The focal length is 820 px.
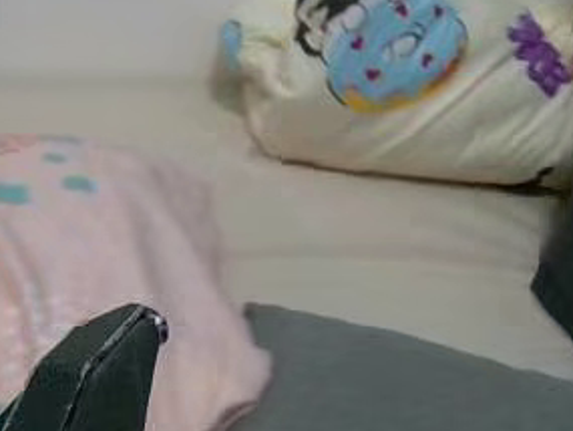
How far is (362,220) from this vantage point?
0.83 m

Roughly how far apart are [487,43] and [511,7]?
0.227ft

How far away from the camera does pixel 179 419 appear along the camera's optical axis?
46.9 cm

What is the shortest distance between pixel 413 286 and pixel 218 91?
36.6 centimetres

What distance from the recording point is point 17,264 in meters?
0.50

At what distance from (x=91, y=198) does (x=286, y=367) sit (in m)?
0.18

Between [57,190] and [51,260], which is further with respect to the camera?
[57,190]

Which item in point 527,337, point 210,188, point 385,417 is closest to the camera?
point 385,417

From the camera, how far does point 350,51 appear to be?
31.94 inches

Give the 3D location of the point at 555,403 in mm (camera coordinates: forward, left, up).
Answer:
(489, -164, -115)

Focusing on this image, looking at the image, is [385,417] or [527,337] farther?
[527,337]

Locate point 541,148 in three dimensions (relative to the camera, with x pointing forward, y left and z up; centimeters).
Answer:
(85.9, -27.0, 7.1)

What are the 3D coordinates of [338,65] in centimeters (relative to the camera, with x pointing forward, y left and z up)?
(81.9, -5.1, 14.9)

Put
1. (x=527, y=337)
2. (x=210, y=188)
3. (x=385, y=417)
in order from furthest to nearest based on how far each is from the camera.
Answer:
1. (x=210, y=188)
2. (x=527, y=337)
3. (x=385, y=417)

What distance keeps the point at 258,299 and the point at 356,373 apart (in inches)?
8.82

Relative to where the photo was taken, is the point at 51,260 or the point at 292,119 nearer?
the point at 51,260

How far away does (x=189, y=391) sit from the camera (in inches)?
18.87

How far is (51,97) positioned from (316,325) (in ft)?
1.63

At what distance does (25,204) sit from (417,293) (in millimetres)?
366

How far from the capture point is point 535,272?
0.80m

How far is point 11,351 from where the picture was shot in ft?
1.54

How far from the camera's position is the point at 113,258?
20.87 inches

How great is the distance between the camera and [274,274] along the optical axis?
0.75m
